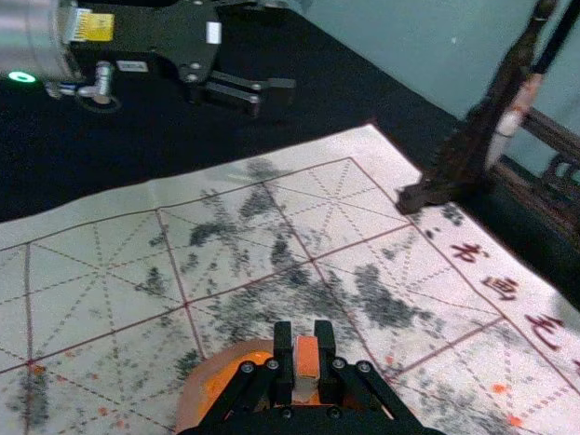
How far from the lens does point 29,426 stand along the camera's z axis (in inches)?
7.88

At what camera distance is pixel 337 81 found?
0.48 metres

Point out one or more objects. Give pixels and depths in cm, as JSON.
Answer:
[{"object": "block", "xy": [307, 360], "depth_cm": 14.8}]

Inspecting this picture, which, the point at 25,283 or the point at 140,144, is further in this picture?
the point at 140,144

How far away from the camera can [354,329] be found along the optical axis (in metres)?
0.25

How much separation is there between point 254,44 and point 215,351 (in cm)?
47.9

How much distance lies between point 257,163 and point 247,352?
197mm

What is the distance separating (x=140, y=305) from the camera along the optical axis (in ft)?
0.82

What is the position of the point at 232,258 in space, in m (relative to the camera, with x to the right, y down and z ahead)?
(-0.045, 0.032, 0.283)

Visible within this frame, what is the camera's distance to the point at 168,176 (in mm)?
343

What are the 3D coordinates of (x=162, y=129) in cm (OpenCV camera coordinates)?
(-13.7, -9.4, 39.2)

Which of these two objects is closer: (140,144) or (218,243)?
(218,243)

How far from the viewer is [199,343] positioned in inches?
9.30

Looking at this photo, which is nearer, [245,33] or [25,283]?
[25,283]

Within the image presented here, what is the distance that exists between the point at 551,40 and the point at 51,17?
11.67 inches

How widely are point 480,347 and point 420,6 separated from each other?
38.9 centimetres

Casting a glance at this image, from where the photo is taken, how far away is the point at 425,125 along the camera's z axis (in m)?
0.42

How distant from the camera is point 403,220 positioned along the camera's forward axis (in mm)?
318
